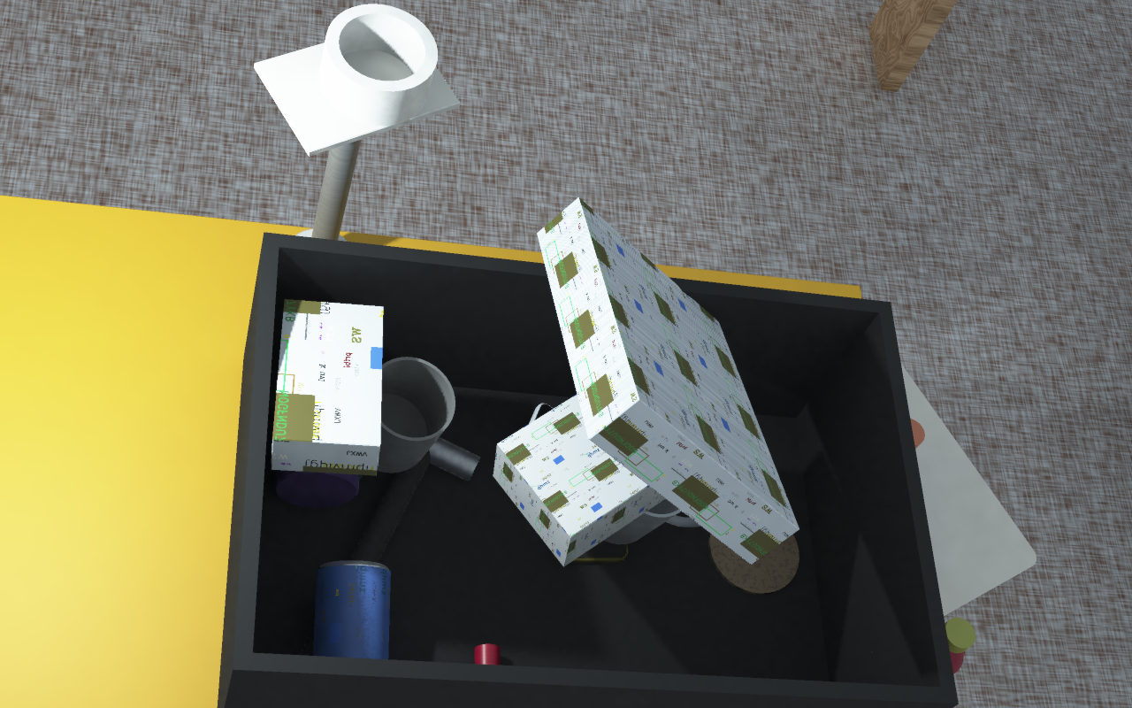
1. Find the distance between the can at pixel (x=352, y=610) and the camera. Answer in meters. Number only.
1.38
2. If I'm looking through this camera, how far away is the box at pixel (x=329, y=388)? Answer in meters. Number only.
1.33
3. How far into the scene is the mug at pixel (x=412, y=411), counting from the camera? Answer in meters. Number only.
1.50
4. The box at pixel (x=329, y=388) width? Answer in meters. Number only.
0.09
